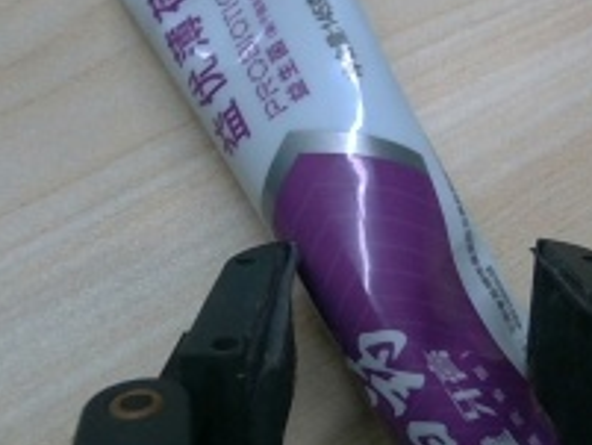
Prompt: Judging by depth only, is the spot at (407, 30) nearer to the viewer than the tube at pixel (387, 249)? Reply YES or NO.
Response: NO

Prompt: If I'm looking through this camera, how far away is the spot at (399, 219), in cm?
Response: 9.0

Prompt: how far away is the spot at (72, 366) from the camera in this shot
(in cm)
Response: 12.2

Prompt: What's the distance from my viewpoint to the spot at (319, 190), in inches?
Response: 3.6

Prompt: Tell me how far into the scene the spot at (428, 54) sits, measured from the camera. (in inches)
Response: 5.5

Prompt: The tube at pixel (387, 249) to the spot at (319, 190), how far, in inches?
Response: 0.5

